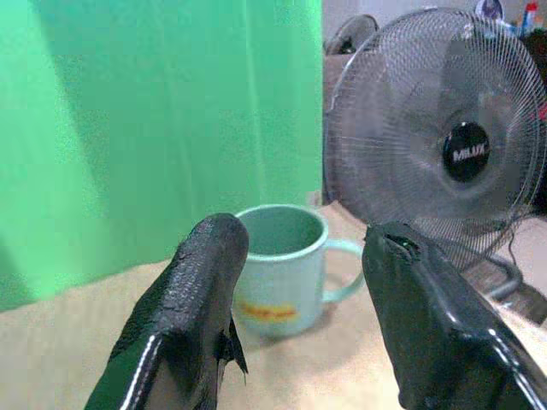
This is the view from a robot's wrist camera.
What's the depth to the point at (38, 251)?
About 0.313 metres.
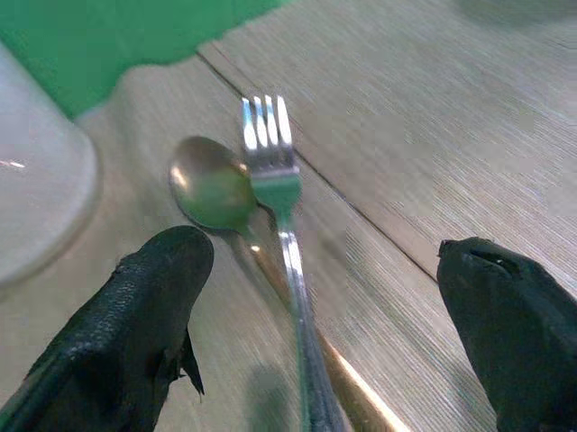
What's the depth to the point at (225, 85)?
About 0.251 metres.
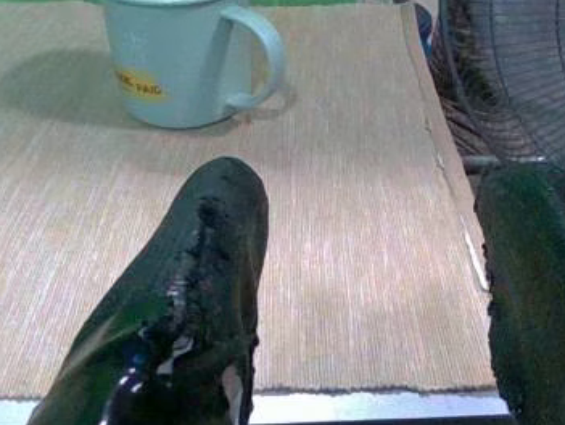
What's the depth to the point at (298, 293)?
About 0.266 metres.
